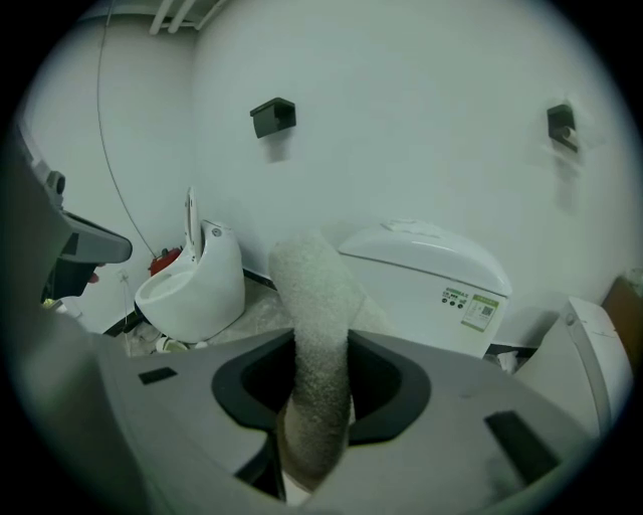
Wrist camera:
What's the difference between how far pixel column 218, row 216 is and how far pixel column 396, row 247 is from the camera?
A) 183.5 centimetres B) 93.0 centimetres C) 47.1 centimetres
B
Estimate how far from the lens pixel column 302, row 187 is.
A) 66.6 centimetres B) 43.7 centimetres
A
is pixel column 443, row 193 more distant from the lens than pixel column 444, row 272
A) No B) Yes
B
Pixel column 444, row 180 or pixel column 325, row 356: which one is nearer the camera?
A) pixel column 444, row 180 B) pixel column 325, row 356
B
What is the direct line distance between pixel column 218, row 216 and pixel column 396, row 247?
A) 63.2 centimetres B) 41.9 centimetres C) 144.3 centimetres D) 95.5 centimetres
C
